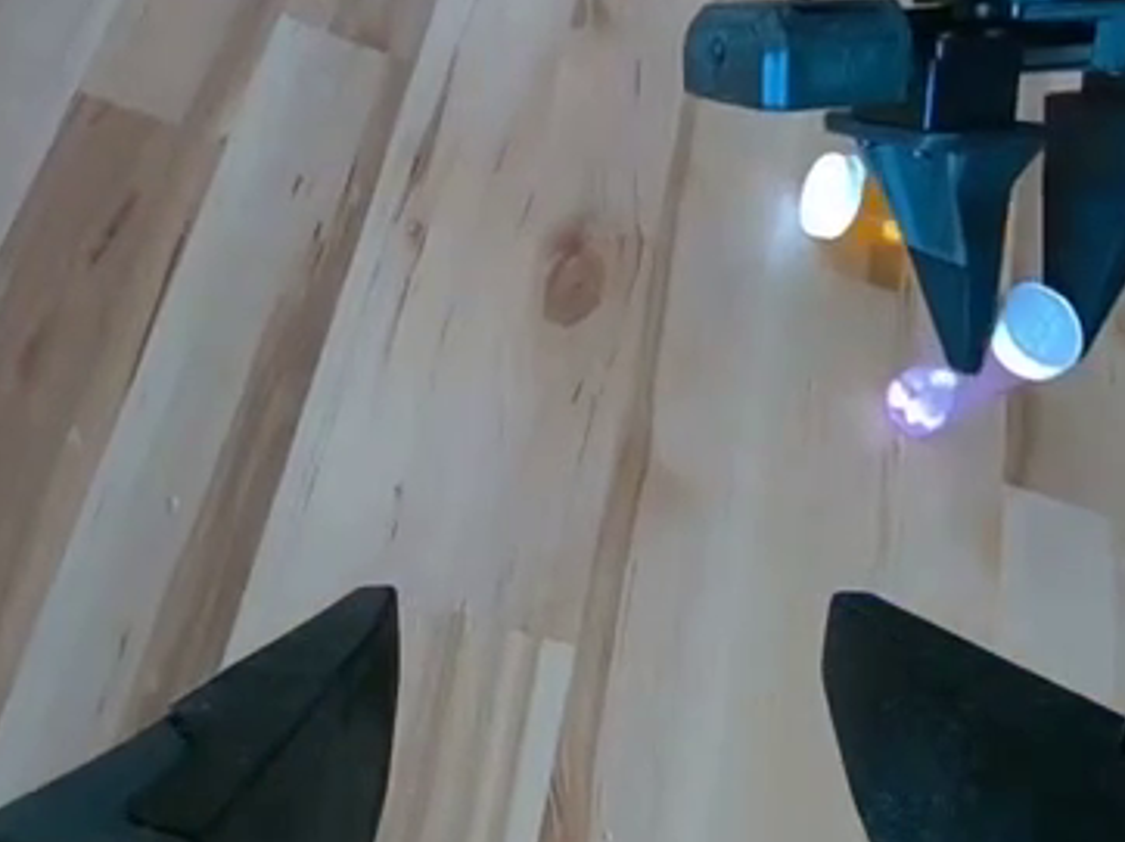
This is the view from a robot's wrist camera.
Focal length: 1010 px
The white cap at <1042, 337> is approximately 2.3 centimetres in width.
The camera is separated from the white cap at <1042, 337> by 27.3 centimetres.
